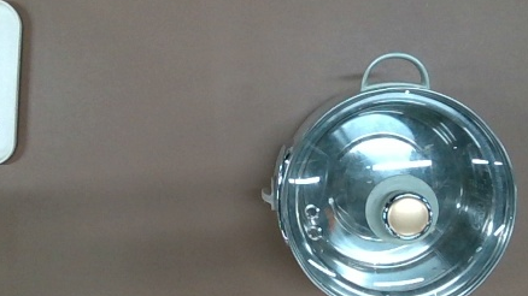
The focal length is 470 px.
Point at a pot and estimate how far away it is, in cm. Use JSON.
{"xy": [397, 211], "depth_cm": 43.2}
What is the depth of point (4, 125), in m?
0.622
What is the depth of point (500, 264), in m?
0.608
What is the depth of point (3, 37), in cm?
61.1
